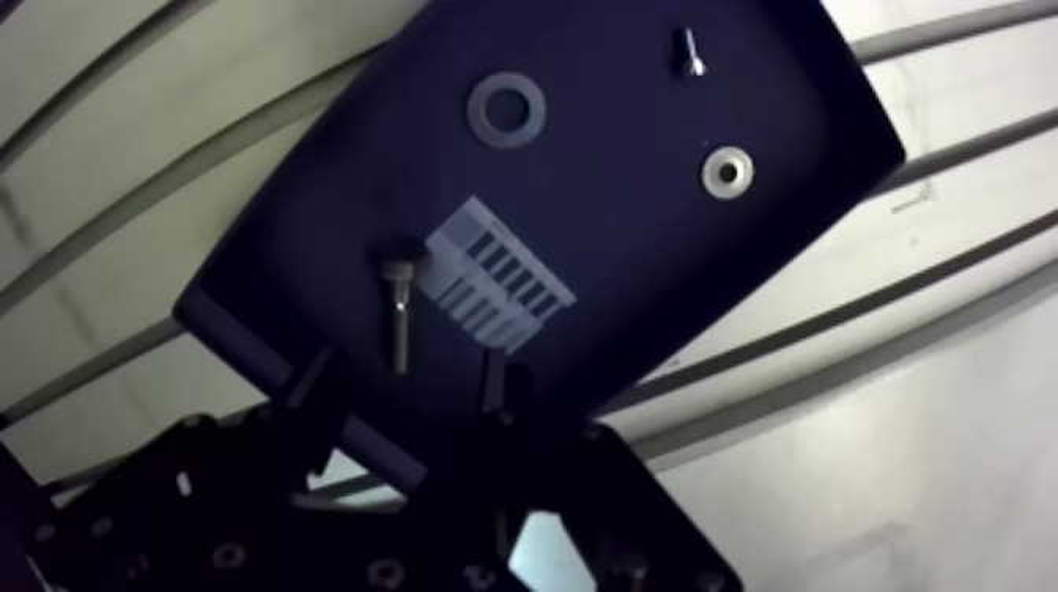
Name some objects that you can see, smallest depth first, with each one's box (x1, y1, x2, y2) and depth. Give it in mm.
1. metal bolt: [211, 542, 247, 570], 80 mm
2. metal bolt: [682, 27, 707, 77], 162 mm
3. grey flat washer: [468, 72, 546, 150], 168 mm
4. metal bolt: [383, 260, 416, 375], 181 mm
5. silver metal washer: [701, 146, 756, 200], 185 mm

